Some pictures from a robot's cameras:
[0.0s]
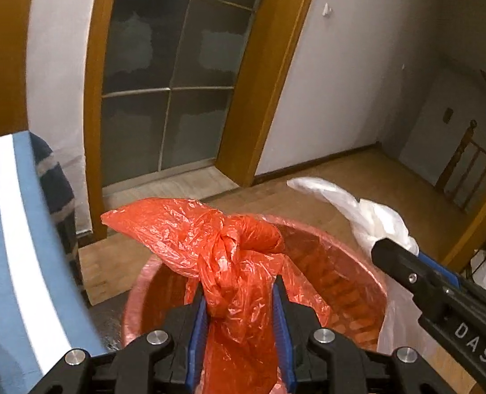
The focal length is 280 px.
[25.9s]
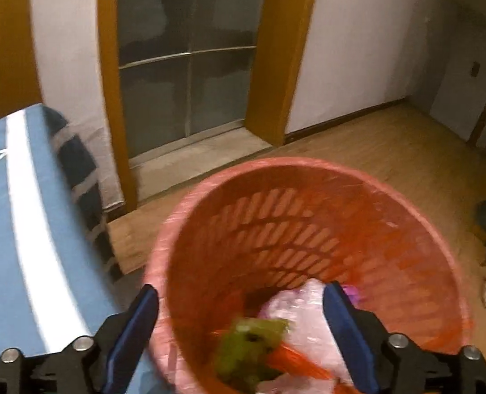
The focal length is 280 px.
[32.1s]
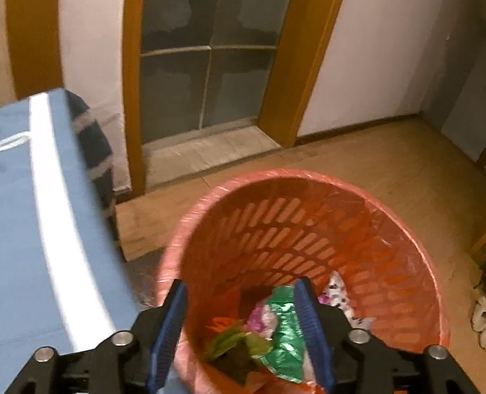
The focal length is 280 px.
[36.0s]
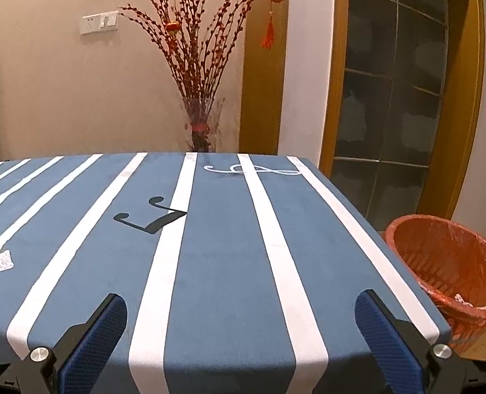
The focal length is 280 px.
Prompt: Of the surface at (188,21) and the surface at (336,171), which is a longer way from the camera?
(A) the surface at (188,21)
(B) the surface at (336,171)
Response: B

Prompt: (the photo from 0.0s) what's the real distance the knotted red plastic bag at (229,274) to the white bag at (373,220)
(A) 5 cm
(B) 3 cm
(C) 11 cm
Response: C

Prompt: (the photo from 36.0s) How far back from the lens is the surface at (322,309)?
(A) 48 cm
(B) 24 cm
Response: B

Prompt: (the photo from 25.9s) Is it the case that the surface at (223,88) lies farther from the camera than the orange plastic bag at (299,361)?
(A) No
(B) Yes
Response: B

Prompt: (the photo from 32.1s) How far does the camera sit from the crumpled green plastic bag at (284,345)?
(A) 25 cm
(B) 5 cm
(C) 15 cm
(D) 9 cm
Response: A

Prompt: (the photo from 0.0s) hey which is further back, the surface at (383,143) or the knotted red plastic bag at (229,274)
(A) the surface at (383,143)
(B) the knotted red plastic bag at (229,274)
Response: A

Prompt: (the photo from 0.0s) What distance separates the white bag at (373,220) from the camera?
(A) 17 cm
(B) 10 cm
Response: A

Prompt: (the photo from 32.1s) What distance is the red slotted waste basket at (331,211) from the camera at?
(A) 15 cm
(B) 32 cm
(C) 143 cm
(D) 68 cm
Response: B

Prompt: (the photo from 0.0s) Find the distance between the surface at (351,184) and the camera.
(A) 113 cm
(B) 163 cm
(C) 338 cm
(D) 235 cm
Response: D

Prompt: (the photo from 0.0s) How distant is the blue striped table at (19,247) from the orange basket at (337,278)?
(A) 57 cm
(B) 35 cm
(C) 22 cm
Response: B

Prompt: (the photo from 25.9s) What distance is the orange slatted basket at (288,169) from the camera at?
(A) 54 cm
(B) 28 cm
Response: B

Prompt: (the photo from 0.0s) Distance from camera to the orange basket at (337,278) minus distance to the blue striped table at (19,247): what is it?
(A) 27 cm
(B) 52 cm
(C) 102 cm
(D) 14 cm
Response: D

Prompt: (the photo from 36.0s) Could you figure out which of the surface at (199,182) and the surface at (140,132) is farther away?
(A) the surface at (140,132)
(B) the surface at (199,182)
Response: A

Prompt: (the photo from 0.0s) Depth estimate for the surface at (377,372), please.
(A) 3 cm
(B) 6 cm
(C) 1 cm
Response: B

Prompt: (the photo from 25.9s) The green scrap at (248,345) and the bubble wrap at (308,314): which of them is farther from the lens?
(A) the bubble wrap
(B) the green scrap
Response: A

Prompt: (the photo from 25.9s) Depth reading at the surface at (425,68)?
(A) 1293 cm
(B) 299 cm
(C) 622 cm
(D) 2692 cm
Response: B

